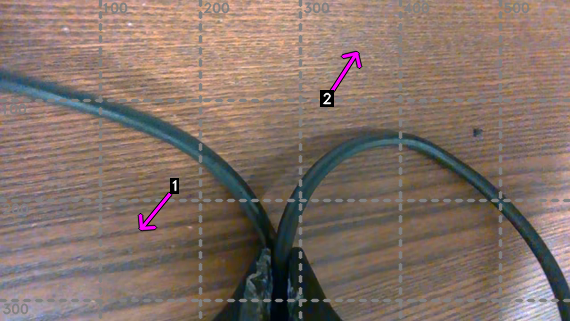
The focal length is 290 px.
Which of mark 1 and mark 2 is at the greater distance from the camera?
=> Mark 2 sits farther back.
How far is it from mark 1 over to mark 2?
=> I'd say 109 mm.
